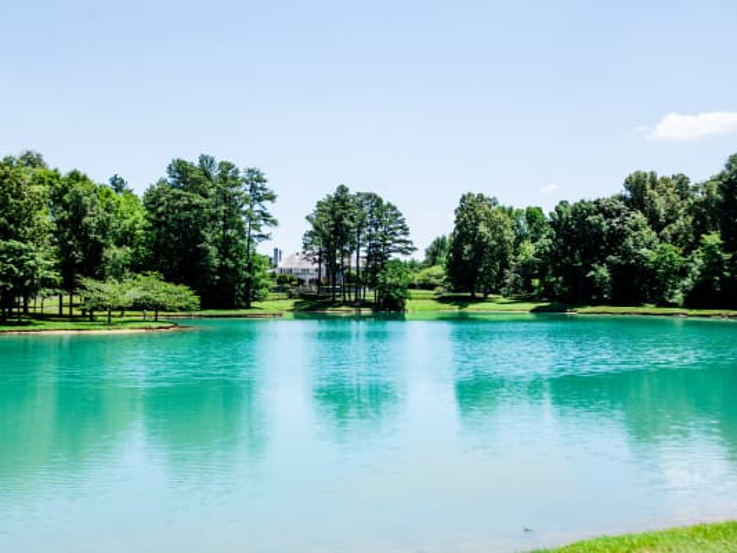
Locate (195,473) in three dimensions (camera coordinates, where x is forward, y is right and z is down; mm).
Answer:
(13668, -3608, 4111)

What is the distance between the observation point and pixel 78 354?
36118mm

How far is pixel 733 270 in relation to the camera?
231 ft

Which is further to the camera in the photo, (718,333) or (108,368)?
(718,333)

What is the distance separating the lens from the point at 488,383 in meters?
26.2

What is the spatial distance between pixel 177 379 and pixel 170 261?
2020 inches

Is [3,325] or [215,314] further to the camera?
[215,314]

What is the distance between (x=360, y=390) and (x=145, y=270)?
57241 millimetres

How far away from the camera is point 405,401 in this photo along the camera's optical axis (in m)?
22.4

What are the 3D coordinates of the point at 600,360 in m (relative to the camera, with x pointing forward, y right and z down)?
(33.69, 11.73, 4.23)

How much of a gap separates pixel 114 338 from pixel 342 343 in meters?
17.1

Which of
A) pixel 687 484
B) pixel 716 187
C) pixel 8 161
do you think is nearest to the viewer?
pixel 687 484

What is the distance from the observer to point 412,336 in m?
49.1

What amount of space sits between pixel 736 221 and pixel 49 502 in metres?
76.9

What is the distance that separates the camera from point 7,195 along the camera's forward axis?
54.7 m

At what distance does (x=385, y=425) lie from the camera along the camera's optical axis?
1863cm

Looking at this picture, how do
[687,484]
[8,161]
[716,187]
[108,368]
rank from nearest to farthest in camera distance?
1. [687,484]
2. [108,368]
3. [8,161]
4. [716,187]

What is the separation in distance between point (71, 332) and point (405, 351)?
90.2 feet

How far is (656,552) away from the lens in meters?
7.96

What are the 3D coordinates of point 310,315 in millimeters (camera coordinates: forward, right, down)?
(79020, -6987, 4732)

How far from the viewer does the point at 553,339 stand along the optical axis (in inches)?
1799

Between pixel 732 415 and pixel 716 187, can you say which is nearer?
pixel 732 415

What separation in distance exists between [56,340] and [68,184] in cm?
2483
